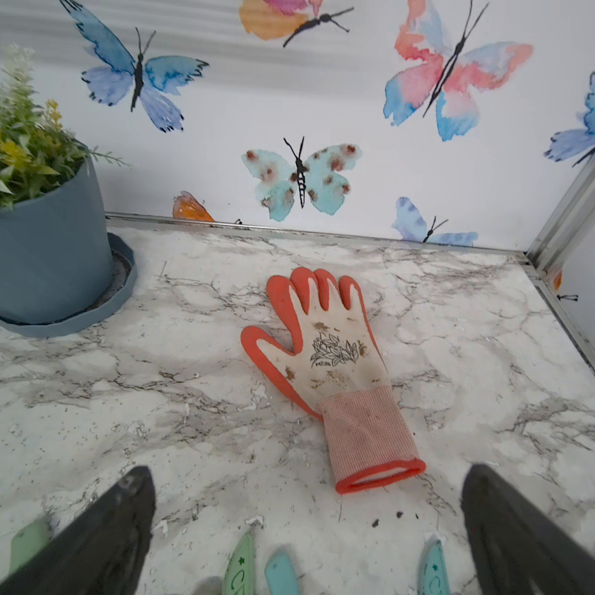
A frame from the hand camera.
(1) Are the gripper and the orange-and-white glove aligned to within 2in?
Solution: nope
(2) tcp to the orange-and-white glove along the approach axis, how far
Solution: approx. 6.6in
